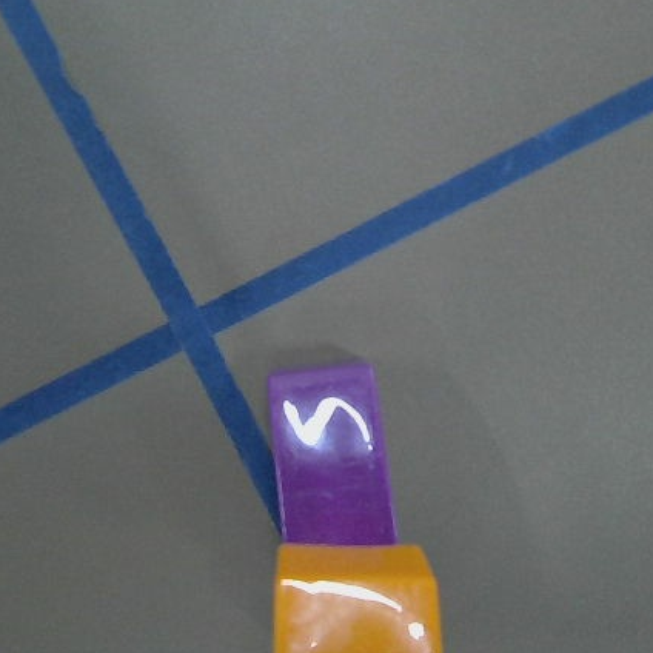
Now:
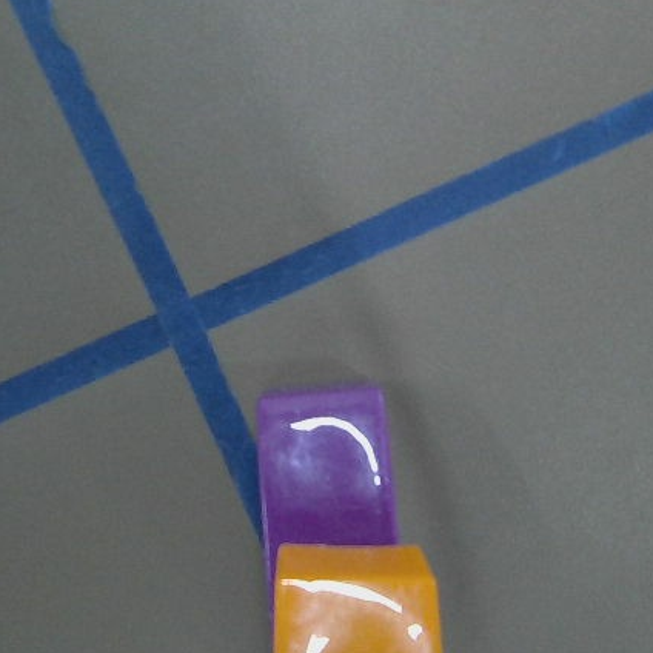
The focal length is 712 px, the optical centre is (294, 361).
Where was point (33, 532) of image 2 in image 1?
[71, 517]
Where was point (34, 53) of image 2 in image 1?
[48, 100]
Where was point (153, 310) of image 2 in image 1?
[165, 319]
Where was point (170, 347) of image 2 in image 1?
[182, 351]
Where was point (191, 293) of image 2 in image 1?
[198, 303]
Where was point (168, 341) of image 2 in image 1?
[180, 345]
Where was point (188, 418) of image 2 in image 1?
[201, 411]
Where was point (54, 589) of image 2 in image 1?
[93, 565]
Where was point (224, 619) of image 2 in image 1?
[241, 583]
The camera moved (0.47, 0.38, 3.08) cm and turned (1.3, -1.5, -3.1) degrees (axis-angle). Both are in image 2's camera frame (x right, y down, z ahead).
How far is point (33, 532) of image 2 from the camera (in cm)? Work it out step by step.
In image 1: (71, 517)
Lens distortion: small
Corrected for the turn = (71, 517) rotated by (-1.3, 1.5, 3.1) degrees = (82, 521)
Disparity in x = 82 - 33 = 49 px
Pixels from centre = 82 - 294 = -212 px
Depth = (focal length · move right - pixels from centre · move ahead) / disparity = (712 · 0.47 - (-212) · 3.08) / 49 = (334.64 - (-652.96)) / 49 = 987.6 / 49 = 20.2 cm
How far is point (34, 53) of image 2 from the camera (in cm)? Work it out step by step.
In image 1: (48, 100)
Lens distortion: small
Corrected for the turn = (48, 100) rotated by (-1.3, 1.5, 3.1) degrees = (84, 108)
Disparity in y = 108 - 53 = 55 px
Pixels from centre = 108 - 361 = -253 px
Depth = (focal length · move down - pixels from centre · move ahead) / disparity = (712 · 0.38 - (-253) · 3.08) / 55 = (270.56 - (-779.24)) / 55 = 1049.8 / 55 = 19.1 cm
